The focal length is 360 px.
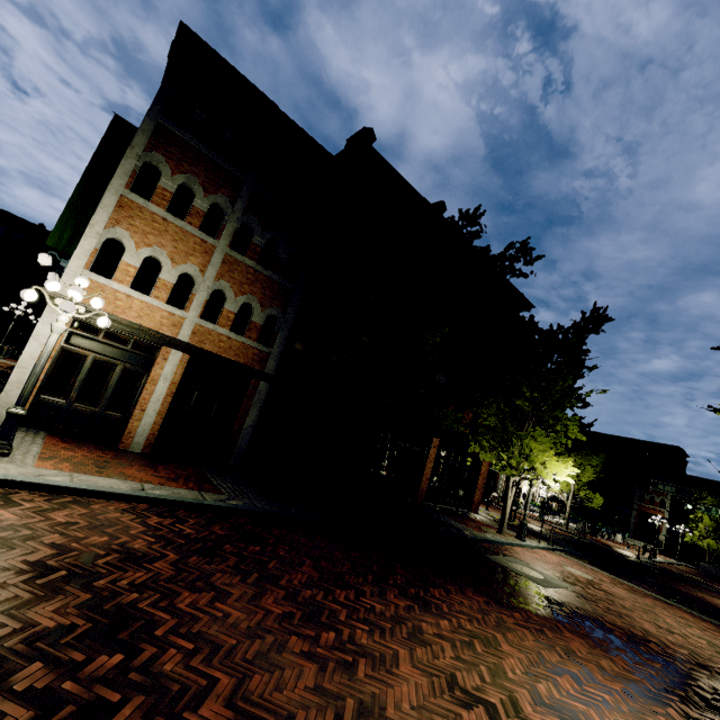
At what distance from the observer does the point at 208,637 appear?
3.89 meters

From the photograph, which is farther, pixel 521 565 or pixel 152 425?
pixel 521 565

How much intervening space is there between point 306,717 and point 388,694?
109 centimetres

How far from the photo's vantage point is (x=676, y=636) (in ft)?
32.2

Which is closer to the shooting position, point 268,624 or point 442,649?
point 268,624

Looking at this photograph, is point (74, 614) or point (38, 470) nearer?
point (74, 614)

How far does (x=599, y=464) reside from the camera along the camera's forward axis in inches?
1200

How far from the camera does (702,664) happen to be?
323 inches

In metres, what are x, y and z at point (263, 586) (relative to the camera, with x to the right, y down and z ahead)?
(-1.43, 3.36, 5.34)

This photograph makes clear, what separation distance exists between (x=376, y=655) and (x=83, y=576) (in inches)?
144

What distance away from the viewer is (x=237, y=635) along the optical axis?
13.4ft

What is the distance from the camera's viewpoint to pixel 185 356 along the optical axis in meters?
11.1

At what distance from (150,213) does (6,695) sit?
10781 millimetres

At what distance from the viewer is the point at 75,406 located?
9594 millimetres

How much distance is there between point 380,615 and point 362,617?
379mm

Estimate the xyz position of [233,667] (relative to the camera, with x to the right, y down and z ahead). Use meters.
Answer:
(-1.26, 3.06, 3.58)

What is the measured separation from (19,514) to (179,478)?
13.1ft

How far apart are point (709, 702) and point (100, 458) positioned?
42.8 ft

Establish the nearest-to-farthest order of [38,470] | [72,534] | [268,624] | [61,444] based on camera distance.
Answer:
[268,624]
[72,534]
[38,470]
[61,444]

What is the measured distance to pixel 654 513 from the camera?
4275cm

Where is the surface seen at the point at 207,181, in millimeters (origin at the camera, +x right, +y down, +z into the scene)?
(-4770, -5580, 11266)

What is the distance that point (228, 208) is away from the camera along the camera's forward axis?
11672 millimetres

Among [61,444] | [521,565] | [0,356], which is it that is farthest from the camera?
[0,356]
